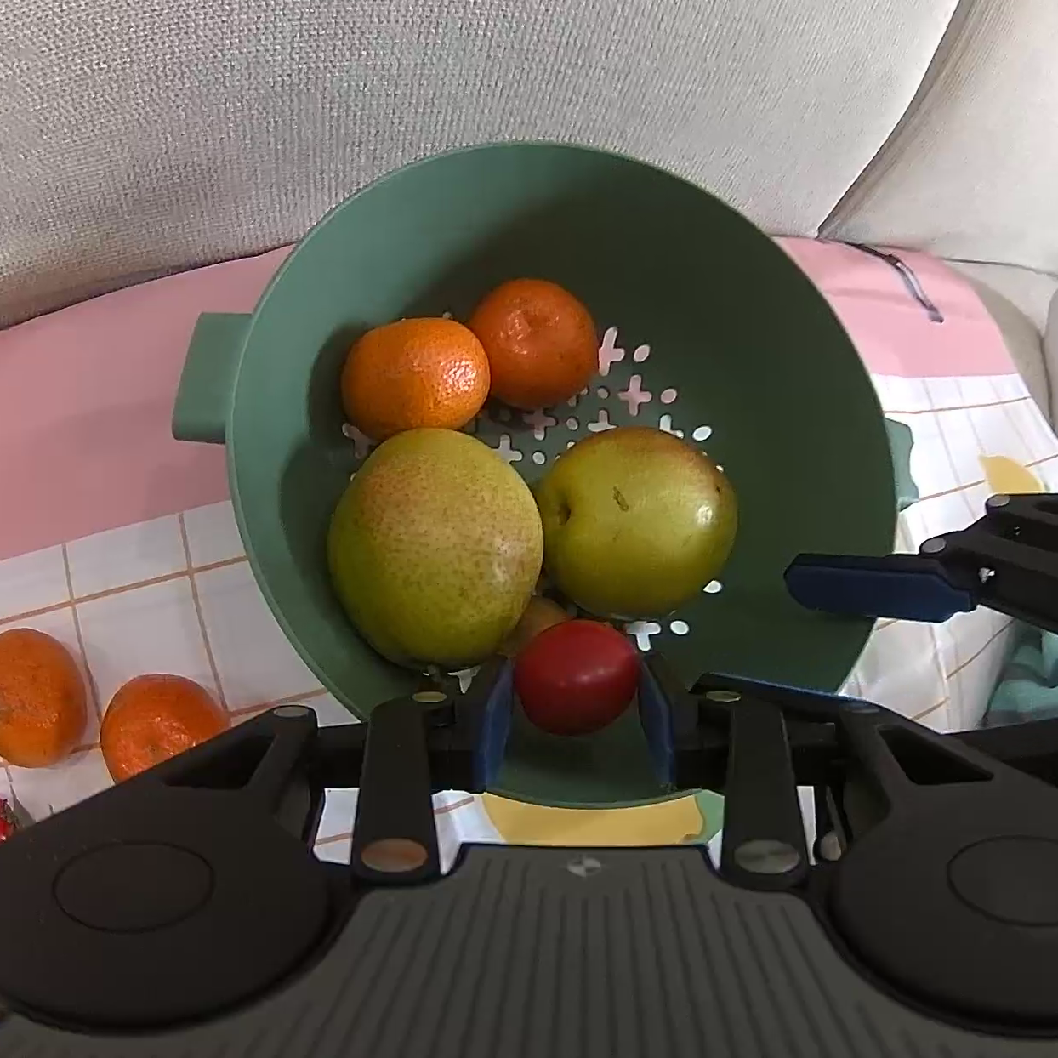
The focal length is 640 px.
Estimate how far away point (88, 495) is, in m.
0.175
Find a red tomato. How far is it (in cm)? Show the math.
Position in the image: (577, 672)
Opposite edges: (552, 626), (602, 727)
Apparent span = √((602 − 552)² + (727 − 626)²) = 113 px
Actual span ≈ 2.7 cm
Depth = focal length × actual span ÷ apparent span = 640 × 2.7 ÷ 113 = 15.3 cm
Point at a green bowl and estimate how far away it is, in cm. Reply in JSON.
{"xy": [742, 357], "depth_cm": 23.4}
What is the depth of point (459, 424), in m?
0.195
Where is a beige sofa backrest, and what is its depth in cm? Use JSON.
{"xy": [113, 119], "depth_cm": 14.5}
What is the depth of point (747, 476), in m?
0.245
